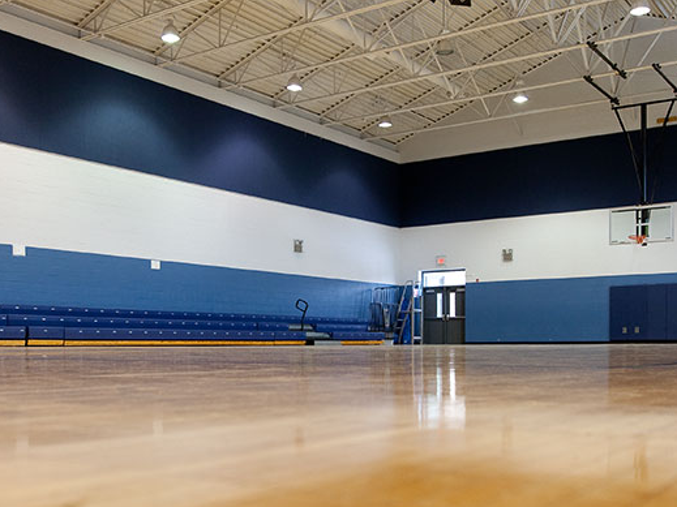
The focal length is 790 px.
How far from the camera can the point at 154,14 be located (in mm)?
10461

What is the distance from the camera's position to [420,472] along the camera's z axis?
1.55ft

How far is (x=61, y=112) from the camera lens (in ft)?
37.3

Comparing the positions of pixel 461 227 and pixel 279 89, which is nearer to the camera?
pixel 279 89

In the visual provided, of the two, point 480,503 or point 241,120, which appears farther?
point 241,120

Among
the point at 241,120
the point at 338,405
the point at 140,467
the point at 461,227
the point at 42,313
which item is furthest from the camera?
the point at 461,227

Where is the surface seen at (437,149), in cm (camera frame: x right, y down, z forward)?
(221, -229, 1742)

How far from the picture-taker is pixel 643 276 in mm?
14826

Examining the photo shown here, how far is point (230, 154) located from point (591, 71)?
683cm

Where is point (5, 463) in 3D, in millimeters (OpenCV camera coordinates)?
(-218, 138, 518)

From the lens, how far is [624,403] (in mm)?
1010

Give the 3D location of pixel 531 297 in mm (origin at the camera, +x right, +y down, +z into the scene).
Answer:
(3957, 916, 15927)

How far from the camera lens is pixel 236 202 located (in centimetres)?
1370

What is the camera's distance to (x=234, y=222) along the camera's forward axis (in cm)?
1359

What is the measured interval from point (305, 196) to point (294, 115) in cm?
155

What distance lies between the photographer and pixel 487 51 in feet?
46.2

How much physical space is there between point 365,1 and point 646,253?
7320 mm

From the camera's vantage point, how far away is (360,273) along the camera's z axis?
646 inches

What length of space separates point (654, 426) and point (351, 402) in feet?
1.50

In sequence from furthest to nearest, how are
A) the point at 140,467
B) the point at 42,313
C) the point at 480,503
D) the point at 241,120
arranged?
the point at 241,120
the point at 42,313
the point at 140,467
the point at 480,503

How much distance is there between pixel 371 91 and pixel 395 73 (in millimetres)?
996

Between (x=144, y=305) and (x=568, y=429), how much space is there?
11.7m
